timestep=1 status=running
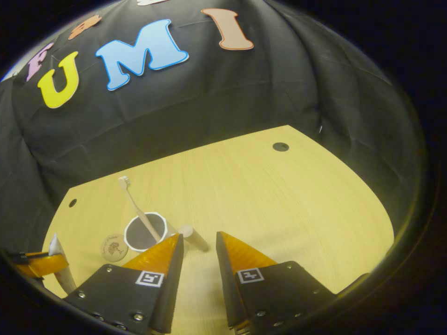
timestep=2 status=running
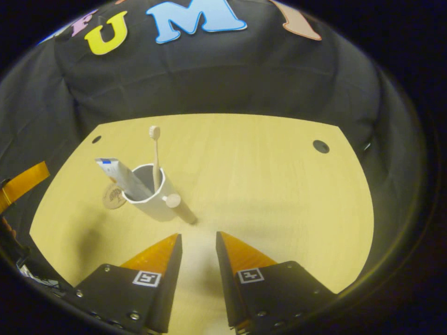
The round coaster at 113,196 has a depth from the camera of 0.297 m.
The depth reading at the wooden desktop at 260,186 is 0.303 m.
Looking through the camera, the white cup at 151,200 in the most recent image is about 0.190 m away.
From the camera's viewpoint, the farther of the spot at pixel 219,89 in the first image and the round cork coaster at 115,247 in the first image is the spot at pixel 219,89 in the first image.
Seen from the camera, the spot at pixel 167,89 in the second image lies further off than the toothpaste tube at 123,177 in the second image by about 0.333 m.
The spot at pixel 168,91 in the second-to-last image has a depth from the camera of 0.457 m.
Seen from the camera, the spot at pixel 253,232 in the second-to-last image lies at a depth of 0.257 m.
